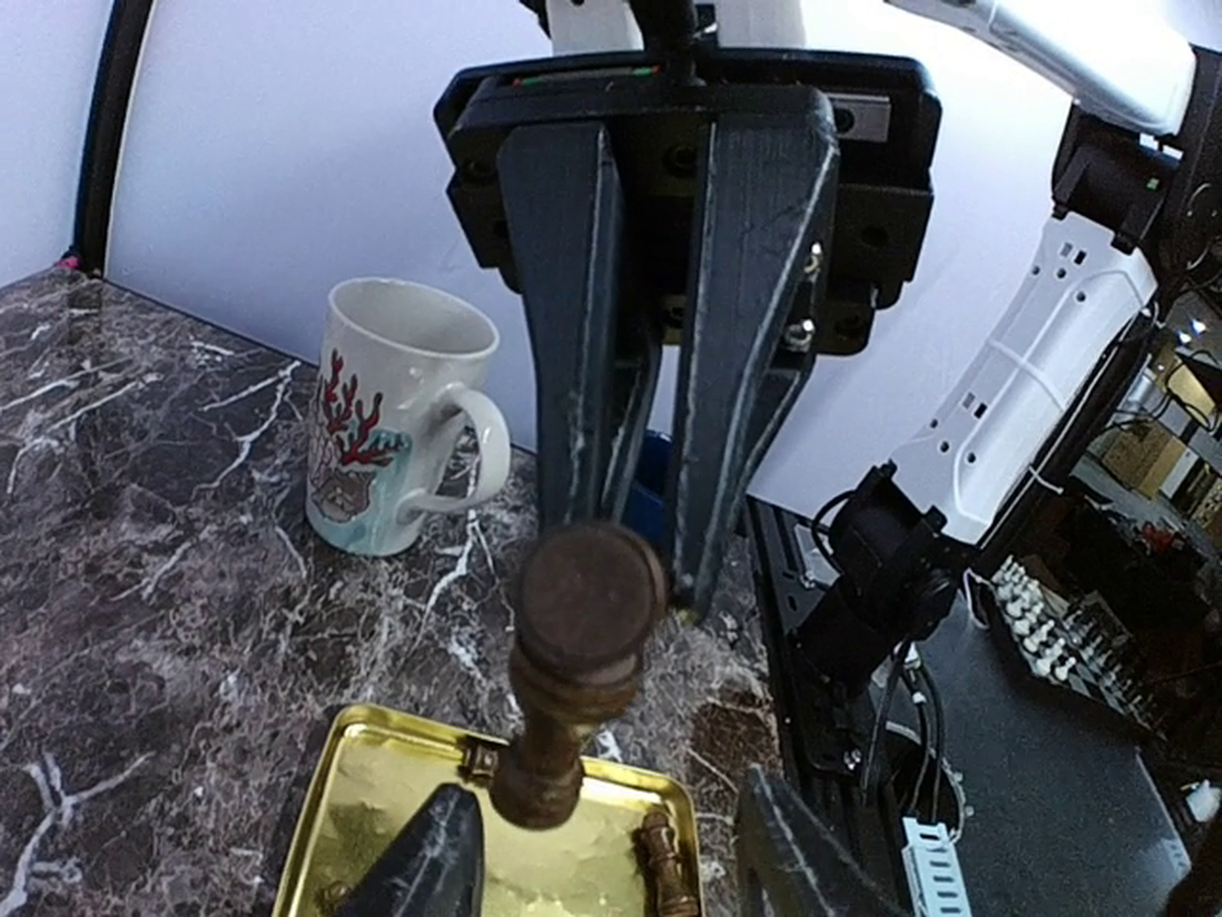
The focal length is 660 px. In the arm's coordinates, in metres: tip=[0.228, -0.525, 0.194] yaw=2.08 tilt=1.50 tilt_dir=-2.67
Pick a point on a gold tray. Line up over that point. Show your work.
Gold tray: pixel (388, 759)
Spot straight below the gripper: below the image
Gap right in the image ≈ -0.034 m
Gap up in the image ≈ 0.111 m
Image right, in the arm's axes = (cos(yaw), sin(yaw)) = (cos(2.08), sin(2.08)) = (-0.487, 0.873)
Image up, in the arm's axes = (-sin(yaw), cos(yaw)) = (-0.873, -0.487)
Move = gap right · image right + gap up · image up = -0.034 · (-0.487, 0.873) + 0.111 · (-0.873, -0.487) = (-0.080, -0.084) m
Goal = tip + move = (0.228, -0.525) + (-0.080, -0.084) = (0.148, -0.609) m
Distance to move = √((-0.080)² + (-0.084)²) = 0.116 m
Lined up before moving (within 0.02 m)? 0.116 ≥ 0.02, so no
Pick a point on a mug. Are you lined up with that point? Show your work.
Mug: pixel (409, 352)
Spot straight below the gripper: below the image
Gap right in the image ≈ -0.079 m
Gap up in the image ≈ 0.219 m
Image right, in the arm's axes = (cos(yaw), sin(yaw)) = (cos(2.08), sin(2.08)) = (-0.487, 0.873)
Image up, in the arm's axes = (-sin(yaw), cos(yaw)) = (-0.873, -0.487)
Move = gap right · image right + gap up · image up = -0.079 · (-0.487, 0.873) + 0.219 · (-0.873, -0.487) = (-0.153, -0.176) m
Goal = tip + move = (0.228, -0.525) + (-0.153, -0.176) = (0.075, -0.701) m
Distance to move = √((-0.153)² + (-0.176)²) = 0.233 m
Lined up (within 0.02 m)? 0.233 ≥ 0.02, so no
